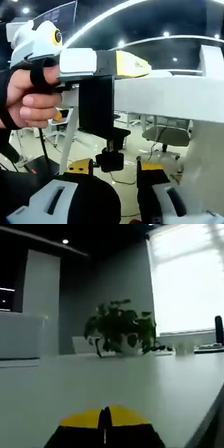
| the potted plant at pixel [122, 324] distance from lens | 0.94 m |
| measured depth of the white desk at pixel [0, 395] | 0.22 m |
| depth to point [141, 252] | 2.76 m |
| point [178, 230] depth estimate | 2.25 m |
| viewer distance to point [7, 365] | 0.56 m |
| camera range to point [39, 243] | 2.95 m |
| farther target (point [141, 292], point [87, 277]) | point [87, 277] |
